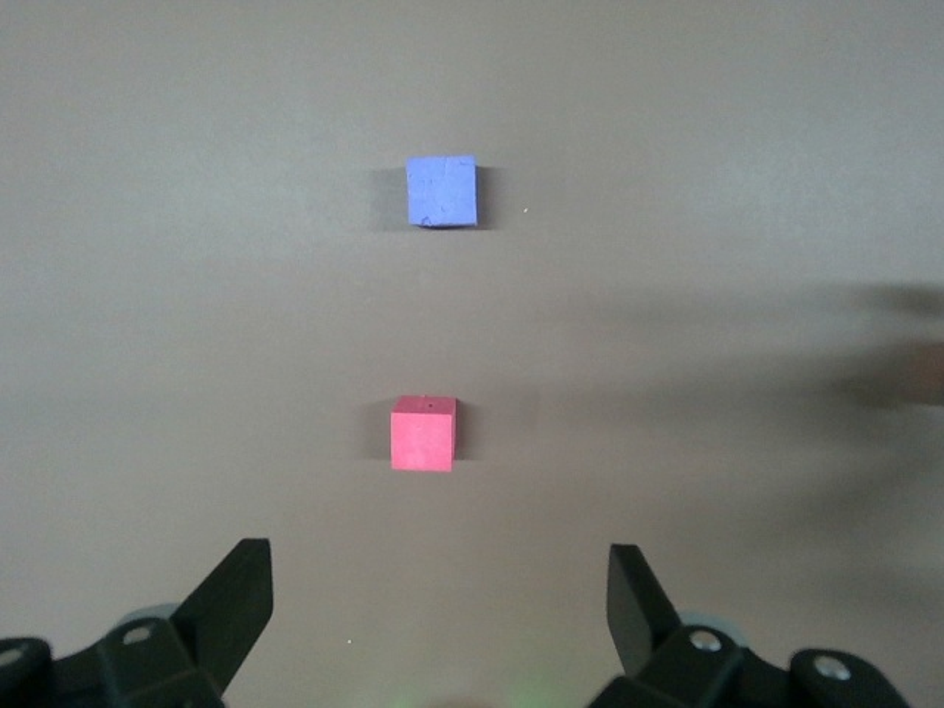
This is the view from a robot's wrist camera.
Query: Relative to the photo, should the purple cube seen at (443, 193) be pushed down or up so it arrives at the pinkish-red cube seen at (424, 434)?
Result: Down.
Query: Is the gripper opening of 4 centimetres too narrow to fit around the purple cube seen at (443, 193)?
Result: Yes.
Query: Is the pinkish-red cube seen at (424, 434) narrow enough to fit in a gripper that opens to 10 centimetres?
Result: Yes.
